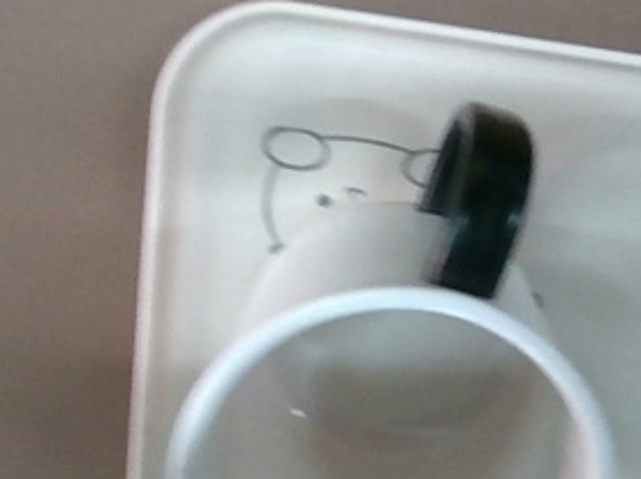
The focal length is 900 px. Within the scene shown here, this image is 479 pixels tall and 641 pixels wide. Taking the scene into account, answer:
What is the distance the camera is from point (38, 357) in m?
0.28

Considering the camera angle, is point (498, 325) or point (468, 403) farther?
point (468, 403)

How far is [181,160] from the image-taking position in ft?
0.86

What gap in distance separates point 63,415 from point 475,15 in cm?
17.8

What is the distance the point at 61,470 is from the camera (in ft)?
0.97

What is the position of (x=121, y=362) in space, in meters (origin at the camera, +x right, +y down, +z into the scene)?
(-0.062, 0.038, 0.284)

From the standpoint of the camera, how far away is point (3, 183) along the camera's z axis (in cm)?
26.9

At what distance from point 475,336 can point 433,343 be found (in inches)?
0.51

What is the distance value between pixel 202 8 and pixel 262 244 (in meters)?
0.07

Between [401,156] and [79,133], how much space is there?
3.67 inches

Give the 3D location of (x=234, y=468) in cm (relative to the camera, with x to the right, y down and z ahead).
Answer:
(-2.1, 5.7, 22.5)

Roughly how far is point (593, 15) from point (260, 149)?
0.328 ft

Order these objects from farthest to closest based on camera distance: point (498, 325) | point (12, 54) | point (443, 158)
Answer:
1. point (12, 54)
2. point (443, 158)
3. point (498, 325)

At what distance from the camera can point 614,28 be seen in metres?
0.24

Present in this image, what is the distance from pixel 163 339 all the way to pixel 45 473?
0.07 meters

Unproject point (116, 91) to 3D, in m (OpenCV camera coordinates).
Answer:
(-0.058, -0.042, 0.258)

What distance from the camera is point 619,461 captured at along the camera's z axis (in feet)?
0.93

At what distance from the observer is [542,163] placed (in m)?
0.26

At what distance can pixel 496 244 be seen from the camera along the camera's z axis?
188 mm

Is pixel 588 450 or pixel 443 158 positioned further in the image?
pixel 443 158

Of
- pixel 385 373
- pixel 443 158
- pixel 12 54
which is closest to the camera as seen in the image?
pixel 443 158

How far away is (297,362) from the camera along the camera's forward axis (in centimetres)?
27.8
